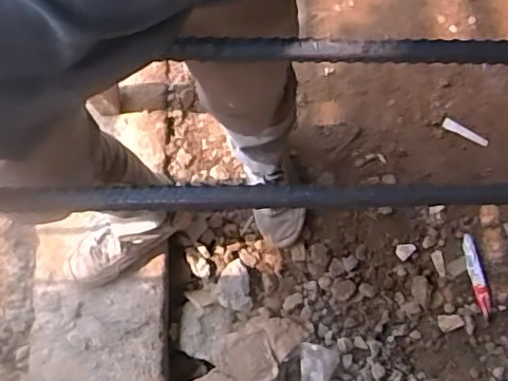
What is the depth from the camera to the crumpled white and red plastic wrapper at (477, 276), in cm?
120.5
